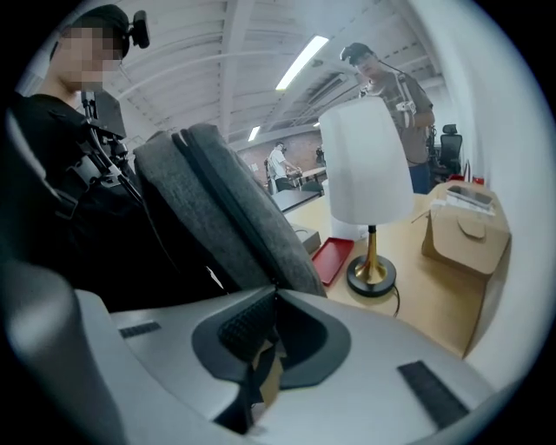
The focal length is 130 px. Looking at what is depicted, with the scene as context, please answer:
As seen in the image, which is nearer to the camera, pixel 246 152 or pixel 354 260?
pixel 354 260

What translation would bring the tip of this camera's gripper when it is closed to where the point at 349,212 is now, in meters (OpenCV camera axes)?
(0.122, -0.067, 0.086)

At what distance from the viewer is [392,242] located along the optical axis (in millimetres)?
341

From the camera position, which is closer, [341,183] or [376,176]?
[376,176]

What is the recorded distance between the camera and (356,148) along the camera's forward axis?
0.484 ft

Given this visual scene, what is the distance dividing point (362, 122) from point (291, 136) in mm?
5366

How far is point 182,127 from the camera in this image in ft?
7.85

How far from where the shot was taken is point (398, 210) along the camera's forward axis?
0.500 feet

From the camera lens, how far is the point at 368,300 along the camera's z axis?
0.24 metres

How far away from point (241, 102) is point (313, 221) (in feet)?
11.60

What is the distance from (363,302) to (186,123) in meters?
4.09

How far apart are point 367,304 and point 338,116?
0.37 metres

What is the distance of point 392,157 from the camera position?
0.438 ft

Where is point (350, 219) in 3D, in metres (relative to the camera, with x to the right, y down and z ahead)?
(0.118, -0.003, 0.195)

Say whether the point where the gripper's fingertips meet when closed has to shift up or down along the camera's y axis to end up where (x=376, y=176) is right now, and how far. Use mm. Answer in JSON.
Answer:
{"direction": "up", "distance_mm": 115}

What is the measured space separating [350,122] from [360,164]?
0.06 metres

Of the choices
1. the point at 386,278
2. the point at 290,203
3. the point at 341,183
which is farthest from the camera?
the point at 290,203

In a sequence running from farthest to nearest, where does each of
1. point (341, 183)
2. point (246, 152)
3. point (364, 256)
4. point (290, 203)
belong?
point (246, 152) → point (290, 203) → point (364, 256) → point (341, 183)

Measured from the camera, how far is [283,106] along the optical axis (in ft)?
9.84

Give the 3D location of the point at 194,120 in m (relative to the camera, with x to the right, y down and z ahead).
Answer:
(-2.014, -2.449, 2.390)

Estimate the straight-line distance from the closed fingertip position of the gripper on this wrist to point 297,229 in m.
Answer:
0.46

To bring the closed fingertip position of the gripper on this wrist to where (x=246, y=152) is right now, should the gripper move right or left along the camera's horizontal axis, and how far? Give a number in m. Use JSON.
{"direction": "left", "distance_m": 1.125}

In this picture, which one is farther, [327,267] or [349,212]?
[327,267]

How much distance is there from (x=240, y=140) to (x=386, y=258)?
5.27 meters

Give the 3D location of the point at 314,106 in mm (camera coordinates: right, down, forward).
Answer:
(1176, -3659, 3301)

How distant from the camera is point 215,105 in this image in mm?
2260

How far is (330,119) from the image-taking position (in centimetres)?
15.1
